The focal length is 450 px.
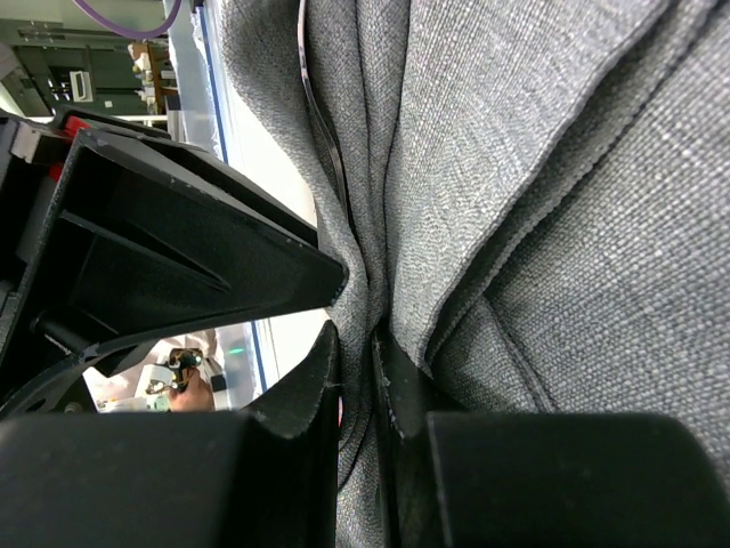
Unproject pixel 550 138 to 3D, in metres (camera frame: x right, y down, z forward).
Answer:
(0.031, -0.023, 0.073)

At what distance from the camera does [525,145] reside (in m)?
0.08

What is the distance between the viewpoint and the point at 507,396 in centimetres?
9.5

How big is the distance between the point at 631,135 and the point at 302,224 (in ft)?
0.35

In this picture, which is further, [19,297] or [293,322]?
[293,322]

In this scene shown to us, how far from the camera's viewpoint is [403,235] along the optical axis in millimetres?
129

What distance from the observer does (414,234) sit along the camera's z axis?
12.0 cm

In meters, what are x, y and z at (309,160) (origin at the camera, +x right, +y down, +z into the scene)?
(-0.016, -0.035, 0.137)

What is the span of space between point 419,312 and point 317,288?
32 millimetres

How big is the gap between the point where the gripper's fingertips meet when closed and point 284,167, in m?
0.13

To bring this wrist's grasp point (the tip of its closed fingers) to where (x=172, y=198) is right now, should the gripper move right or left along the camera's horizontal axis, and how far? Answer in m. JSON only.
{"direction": "left", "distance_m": 0.053}

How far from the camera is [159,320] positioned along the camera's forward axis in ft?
0.45

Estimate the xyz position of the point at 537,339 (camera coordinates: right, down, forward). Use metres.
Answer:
(0.035, 0.013, 0.088)

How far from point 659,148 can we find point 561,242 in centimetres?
2.2

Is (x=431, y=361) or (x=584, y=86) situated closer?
(x=584, y=86)

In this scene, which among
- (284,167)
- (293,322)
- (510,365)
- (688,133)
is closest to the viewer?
(688,133)

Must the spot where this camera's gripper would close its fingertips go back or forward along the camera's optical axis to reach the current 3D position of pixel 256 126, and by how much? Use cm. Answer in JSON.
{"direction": "forward", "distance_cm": 14.5}

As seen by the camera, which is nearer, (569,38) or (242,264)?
(569,38)

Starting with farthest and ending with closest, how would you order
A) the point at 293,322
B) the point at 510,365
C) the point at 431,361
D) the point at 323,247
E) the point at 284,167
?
the point at 293,322, the point at 284,167, the point at 323,247, the point at 431,361, the point at 510,365

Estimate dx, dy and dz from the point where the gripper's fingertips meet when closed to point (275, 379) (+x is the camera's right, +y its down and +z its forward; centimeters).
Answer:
(-7.0, 6.5, 21.7)

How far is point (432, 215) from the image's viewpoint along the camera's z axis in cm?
11.0

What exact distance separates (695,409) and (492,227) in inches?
1.69

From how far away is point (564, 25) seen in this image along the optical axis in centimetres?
7.2

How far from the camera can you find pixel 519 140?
82 millimetres

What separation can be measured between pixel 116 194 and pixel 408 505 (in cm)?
12.1

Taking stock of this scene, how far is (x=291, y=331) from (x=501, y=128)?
22.2 centimetres

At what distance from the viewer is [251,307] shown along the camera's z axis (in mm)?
132
